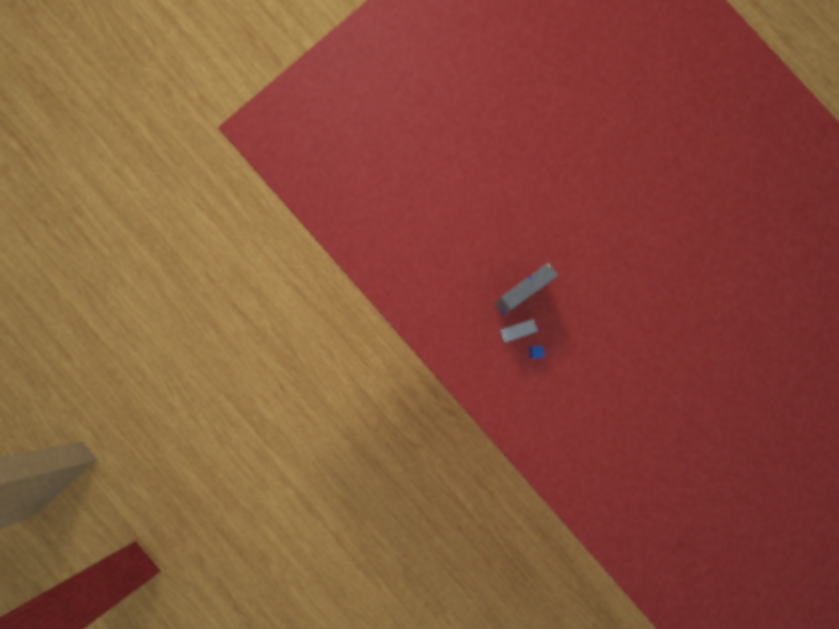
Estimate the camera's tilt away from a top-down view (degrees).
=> 8
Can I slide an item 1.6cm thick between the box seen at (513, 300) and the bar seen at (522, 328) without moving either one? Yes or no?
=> yes
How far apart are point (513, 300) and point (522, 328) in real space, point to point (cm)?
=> 8.6
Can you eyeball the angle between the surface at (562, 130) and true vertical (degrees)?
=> 90
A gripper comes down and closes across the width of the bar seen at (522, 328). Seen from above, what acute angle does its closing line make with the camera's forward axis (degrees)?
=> 19
